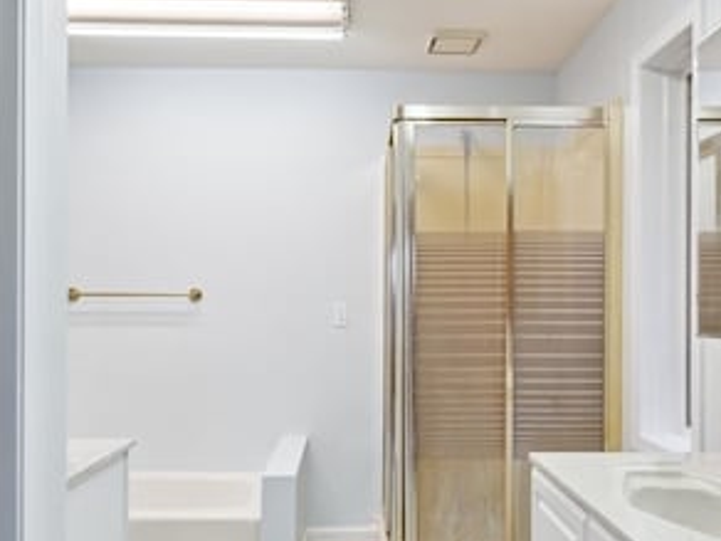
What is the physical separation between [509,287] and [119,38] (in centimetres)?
218

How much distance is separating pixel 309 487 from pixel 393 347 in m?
1.29

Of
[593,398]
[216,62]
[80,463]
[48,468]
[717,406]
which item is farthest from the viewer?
[216,62]

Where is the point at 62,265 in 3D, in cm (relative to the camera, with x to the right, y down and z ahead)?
(-64, -1, 179)

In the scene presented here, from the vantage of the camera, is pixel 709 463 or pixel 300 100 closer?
pixel 709 463

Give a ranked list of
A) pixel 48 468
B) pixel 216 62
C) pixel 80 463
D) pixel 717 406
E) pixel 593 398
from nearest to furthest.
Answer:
pixel 48 468, pixel 80 463, pixel 717 406, pixel 593 398, pixel 216 62

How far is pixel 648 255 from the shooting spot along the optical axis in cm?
307

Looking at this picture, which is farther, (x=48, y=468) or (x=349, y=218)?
(x=349, y=218)

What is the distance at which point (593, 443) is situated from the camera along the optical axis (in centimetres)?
326

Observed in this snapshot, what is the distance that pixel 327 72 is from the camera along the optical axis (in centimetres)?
442

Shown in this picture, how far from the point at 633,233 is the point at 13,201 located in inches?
92.5

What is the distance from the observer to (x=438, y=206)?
334 cm

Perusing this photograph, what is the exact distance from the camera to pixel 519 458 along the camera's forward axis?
10.7 ft

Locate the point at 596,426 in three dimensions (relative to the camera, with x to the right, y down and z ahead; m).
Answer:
(0.97, 0.64, 3.26)

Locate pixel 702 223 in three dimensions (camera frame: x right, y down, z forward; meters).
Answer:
(1.00, -0.13, 2.35)

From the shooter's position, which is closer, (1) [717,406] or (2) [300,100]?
(1) [717,406]

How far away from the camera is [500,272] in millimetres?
3325

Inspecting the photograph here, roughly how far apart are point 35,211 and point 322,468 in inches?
117

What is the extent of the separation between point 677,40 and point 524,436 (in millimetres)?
1593

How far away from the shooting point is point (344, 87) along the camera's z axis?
4.42m

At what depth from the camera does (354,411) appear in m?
4.33

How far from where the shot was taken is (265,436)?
431 cm

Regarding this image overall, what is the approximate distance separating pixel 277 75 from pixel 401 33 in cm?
87
